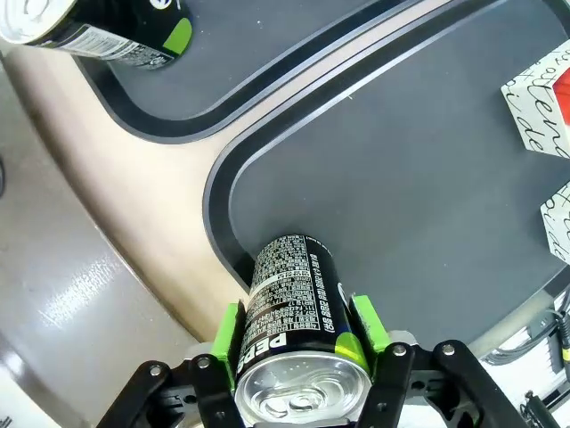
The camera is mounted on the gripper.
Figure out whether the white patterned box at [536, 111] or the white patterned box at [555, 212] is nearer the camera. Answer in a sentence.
The white patterned box at [536, 111] sits closer.
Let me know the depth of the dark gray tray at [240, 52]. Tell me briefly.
Close to 7.0 inches.
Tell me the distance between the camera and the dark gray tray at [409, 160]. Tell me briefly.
7.8 inches from the camera.
